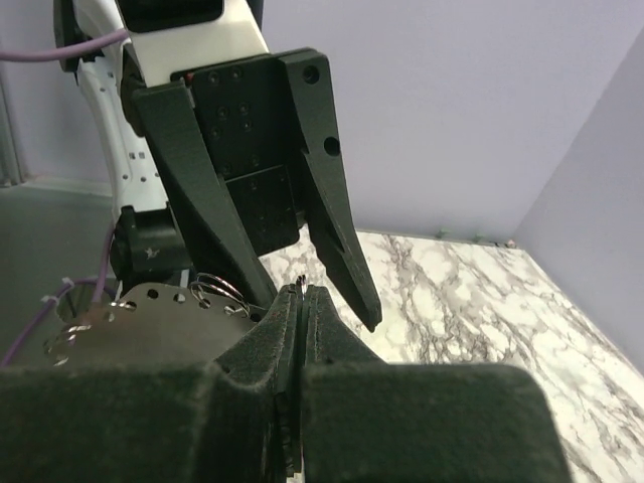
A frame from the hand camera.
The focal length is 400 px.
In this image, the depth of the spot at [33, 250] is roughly 54.2 centimeters.
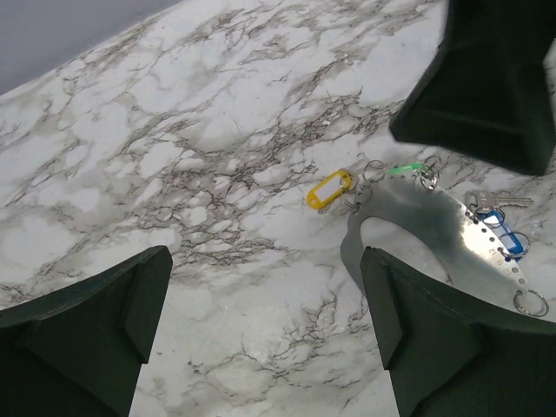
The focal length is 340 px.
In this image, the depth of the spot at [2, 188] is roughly 45.1 centimeters.
